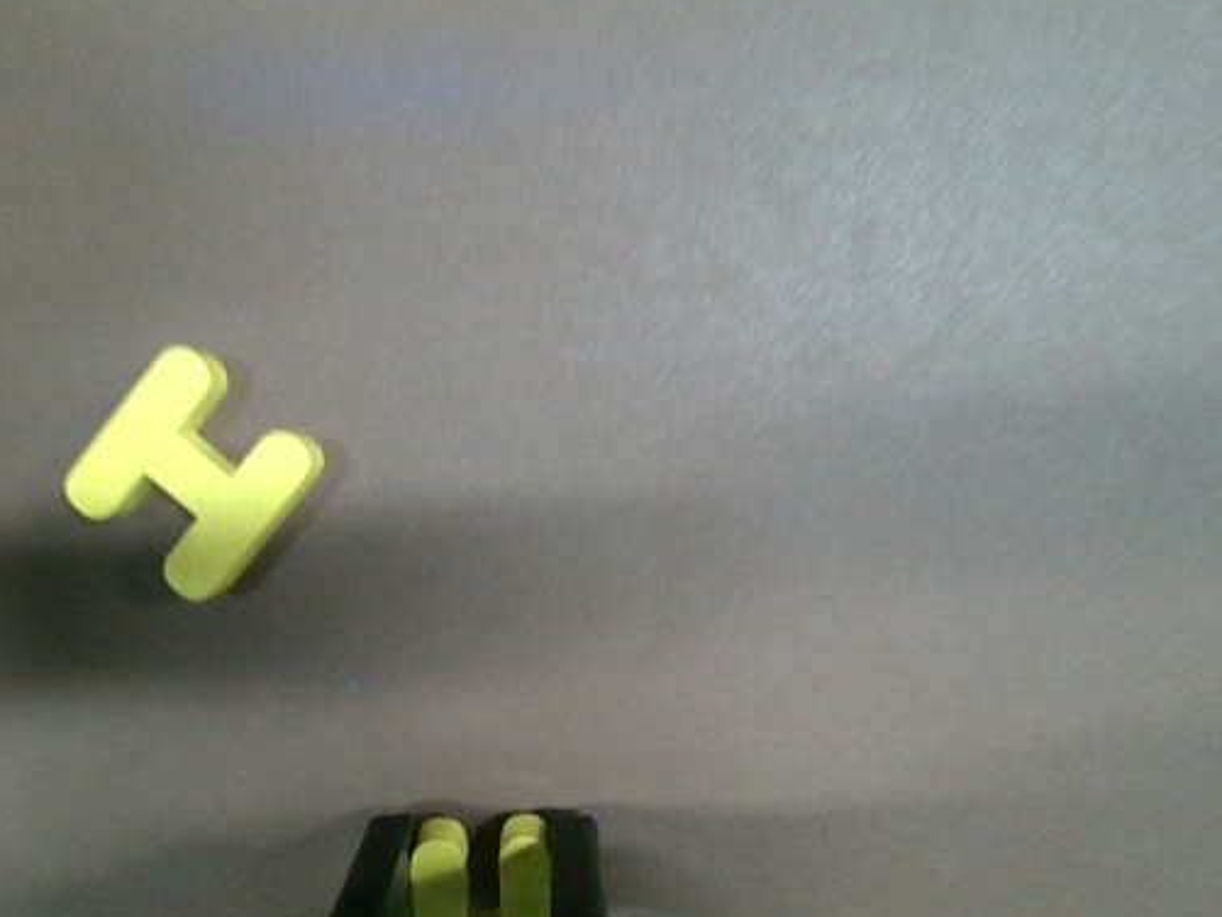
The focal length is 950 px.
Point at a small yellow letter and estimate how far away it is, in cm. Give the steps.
Pixel: (145, 445)
Endpoints: (116, 410), (270, 535)
Span in the image = sqrt((270 - 116)^2 + (535 - 410)^2) = 198 px
True span: about 3.1 cm
Depth = focal length * true span / span in the image = 950 * 3.1 / 198 = 14.9 cm
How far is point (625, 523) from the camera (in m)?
0.15
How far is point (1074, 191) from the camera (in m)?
0.15
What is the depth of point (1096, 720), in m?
0.16
